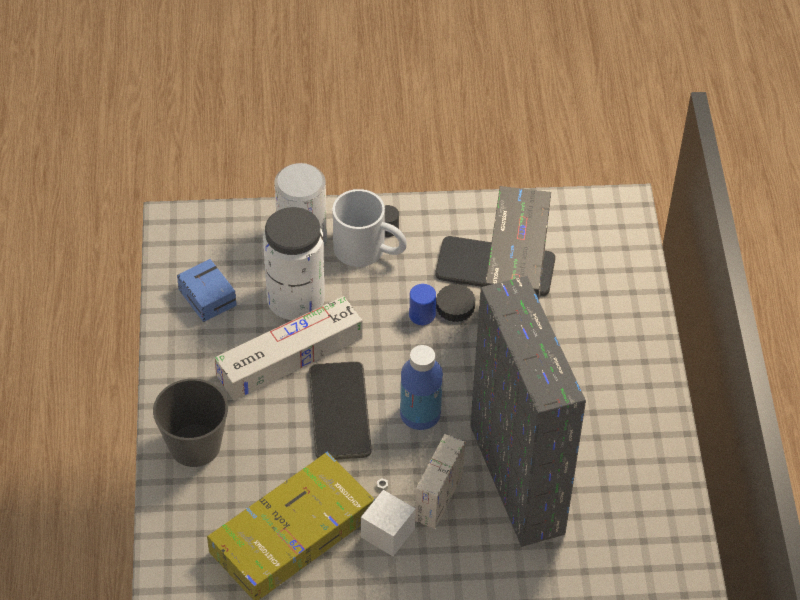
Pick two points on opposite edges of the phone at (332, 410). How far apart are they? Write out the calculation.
Real size ≈ 7.0 cm
Edge pixels: (312, 412), (367, 408)
Size in pixels = √((367 − 312)² + (412 − 408)²) = 55 px
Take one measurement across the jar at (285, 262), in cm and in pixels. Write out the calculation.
Real size ≈ 7.3 cm
Edge pixels: (265, 264), (323, 261)
Size in pixels = √((323 − 265)² + (264 − 261)²) = 58 px
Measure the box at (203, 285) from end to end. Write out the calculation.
Real size ≈ 7.3 cm
Edge pixels: (190, 268), (223, 311)
Size in pixels = √((223 − 190)² + (311 − 268)²) = 54 px
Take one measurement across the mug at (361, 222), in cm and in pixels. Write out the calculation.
Real size ≈ 10.1 cm
Edge pixels: (350, 190), (375, 261)
Size in pixels = √((375 − 350)² + (261 − 190)²) = 75 px
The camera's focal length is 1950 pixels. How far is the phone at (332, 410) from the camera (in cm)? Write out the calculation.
Distance from the camera = focal length × real size / size in pixels = 1950 × 7.0 / 55 = 248.2 cm
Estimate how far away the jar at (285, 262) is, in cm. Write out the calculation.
Distance from the camera = focal length × real size / size in pixels = 1950 × 7.3 / 58 = 245.4 cm
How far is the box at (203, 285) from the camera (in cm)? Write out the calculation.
Distance from the camera = focal length × real size / size in pixels = 1950 × 7.3 / 54 = 263.6 cm
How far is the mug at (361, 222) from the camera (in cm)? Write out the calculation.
Distance from the camera = focal length × real size / size in pixels = 1950 × 10.1 / 75 = 262.6 cm
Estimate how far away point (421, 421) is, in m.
2.411
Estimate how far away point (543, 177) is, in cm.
349.5
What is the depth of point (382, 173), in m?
3.495
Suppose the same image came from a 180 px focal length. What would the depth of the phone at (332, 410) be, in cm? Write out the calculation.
Distance from the camera = focal length × real size / size in pixels = 180 × 7.0 / 55 = 22.9 cm
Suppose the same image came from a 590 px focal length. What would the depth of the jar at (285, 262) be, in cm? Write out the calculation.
Distance from the camera = focal length × real size / size in pixels = 590 × 7.3 / 58 = 74.3 cm
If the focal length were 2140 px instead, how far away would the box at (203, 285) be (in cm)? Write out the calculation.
Distance from the camera = focal length × real size / size in pixels = 2140 × 7.3 / 54 = 289.3 cm
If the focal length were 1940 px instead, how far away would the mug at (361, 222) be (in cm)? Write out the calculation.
Distance from the camera = focal length × real size / size in pixels = 1940 × 10.1 / 75 = 261.3 cm
